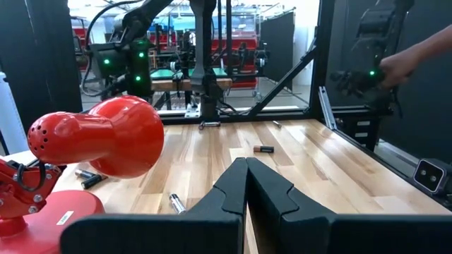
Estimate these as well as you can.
**Question:** In a 180-degree rotated copy of this photo, is the gripper to the right of the red desk lamp at [110, 137]?
**Answer:** no

**Question:** If the image were flipped vertically, which would be further left, the silver-and-black battery at [178, 205] or the red desk lamp at [110, 137]?
**Answer:** the red desk lamp

